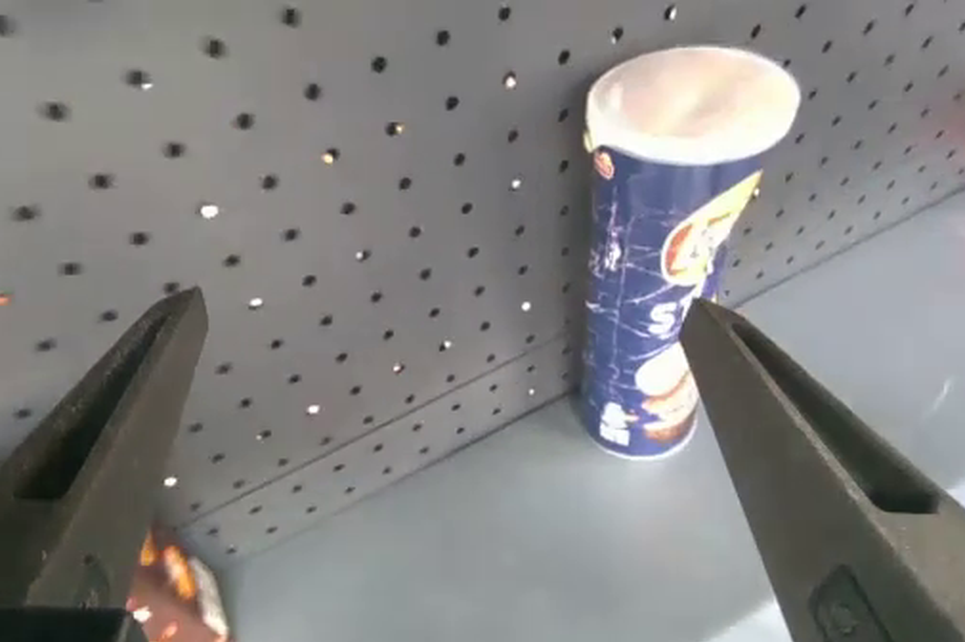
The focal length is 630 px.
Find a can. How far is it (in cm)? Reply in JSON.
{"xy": [692, 106], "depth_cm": 22.6}
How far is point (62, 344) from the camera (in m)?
0.218
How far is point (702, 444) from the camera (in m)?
0.360
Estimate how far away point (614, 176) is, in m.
0.236
